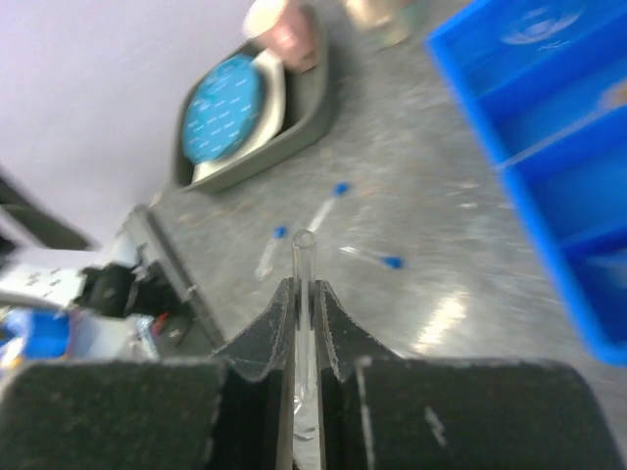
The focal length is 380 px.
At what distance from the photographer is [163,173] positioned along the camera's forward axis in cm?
89.5

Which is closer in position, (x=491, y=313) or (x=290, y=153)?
(x=491, y=313)

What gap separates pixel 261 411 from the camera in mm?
63

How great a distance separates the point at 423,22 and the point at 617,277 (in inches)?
15.96

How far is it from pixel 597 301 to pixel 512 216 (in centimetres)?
10.5

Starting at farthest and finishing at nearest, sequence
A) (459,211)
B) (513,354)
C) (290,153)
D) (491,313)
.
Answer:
1. (290,153)
2. (459,211)
3. (491,313)
4. (513,354)

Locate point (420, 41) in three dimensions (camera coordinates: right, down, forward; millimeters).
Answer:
(148, -264, 517)

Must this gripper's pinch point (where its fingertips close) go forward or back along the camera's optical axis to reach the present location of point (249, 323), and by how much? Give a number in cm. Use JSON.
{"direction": "back", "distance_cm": 5.2}

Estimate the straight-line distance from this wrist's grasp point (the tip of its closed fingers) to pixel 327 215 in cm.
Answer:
38.2

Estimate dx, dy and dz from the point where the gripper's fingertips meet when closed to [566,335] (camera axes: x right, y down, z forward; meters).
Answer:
(0.220, 0.064, 0.175)

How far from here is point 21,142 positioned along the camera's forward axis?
705mm

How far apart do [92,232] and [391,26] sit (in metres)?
0.765

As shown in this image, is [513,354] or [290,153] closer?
[513,354]

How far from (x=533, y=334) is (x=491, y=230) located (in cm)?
10.6

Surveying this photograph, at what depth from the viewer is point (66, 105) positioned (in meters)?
0.715

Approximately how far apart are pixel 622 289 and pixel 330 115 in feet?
1.321

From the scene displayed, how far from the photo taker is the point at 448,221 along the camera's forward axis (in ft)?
1.374

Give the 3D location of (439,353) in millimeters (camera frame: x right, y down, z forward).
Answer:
(128, 119, 384)

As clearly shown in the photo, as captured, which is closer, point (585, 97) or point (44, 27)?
point (585, 97)

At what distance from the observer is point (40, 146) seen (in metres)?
0.727

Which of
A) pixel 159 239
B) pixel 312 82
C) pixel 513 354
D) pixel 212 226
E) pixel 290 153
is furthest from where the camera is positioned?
pixel 159 239

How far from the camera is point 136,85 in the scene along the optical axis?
0.764 meters

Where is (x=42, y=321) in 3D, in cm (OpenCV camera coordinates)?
(-60.9, 19.4, 85.9)

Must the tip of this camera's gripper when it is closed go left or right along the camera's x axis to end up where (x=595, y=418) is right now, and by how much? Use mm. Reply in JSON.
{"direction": "right", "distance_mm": 25}

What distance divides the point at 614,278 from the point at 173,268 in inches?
25.46

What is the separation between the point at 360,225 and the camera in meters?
0.489

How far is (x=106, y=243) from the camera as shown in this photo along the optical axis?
0.908 m
